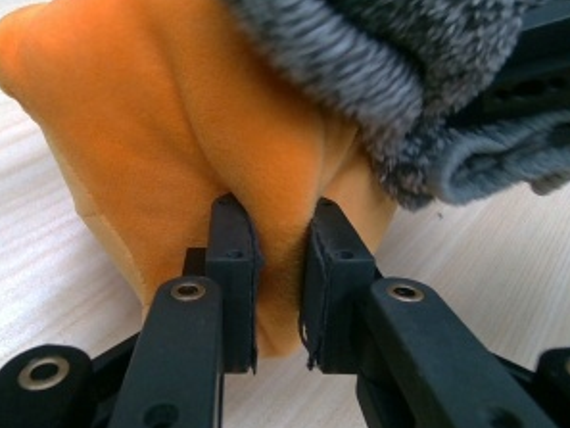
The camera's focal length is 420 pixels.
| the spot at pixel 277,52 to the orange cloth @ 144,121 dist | 3 cm. |
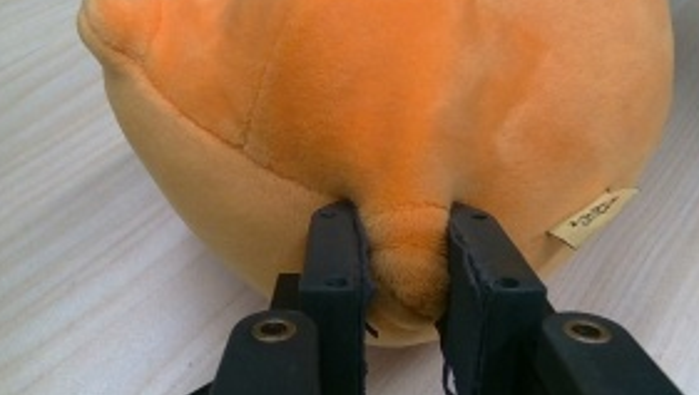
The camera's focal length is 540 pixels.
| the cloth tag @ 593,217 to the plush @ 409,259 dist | 4 cm. |
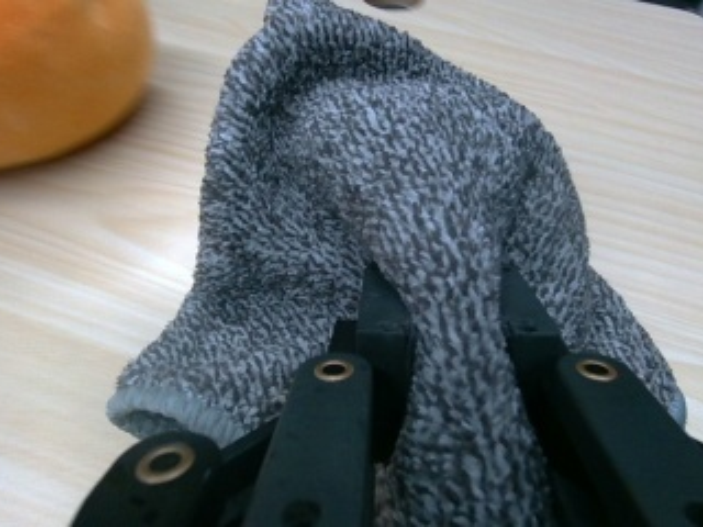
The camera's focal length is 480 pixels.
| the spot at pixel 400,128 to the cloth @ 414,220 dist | 3 cm. |
